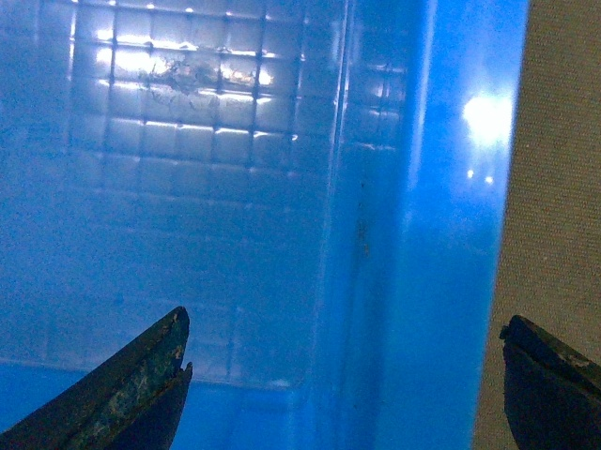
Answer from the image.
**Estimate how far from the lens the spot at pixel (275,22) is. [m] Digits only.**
0.200

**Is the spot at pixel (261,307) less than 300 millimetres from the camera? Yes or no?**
yes

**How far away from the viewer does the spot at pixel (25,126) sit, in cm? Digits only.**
19.9

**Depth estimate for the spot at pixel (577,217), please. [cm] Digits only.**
21.5

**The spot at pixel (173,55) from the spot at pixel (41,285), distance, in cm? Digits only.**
15.0

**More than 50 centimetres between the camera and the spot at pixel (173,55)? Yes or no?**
no

